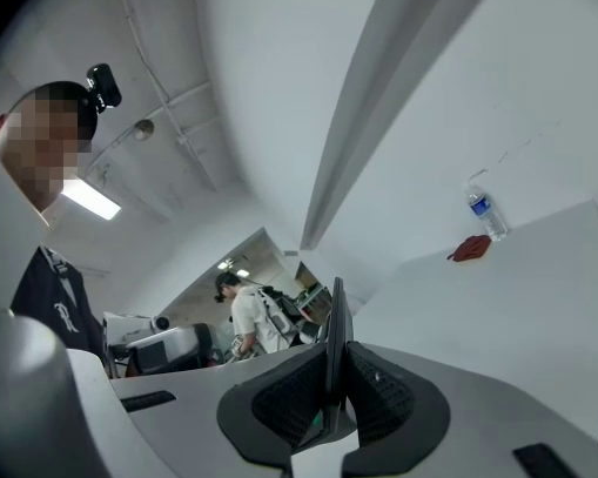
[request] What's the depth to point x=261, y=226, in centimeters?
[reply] approximately 259.2 centimeters
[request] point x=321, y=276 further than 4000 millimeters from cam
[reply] no
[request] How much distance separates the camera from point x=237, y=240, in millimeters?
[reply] approximately 2547 millimeters
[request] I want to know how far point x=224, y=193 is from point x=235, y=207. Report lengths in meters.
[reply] approximately 0.312 meters
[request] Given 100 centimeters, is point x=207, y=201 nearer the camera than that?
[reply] no
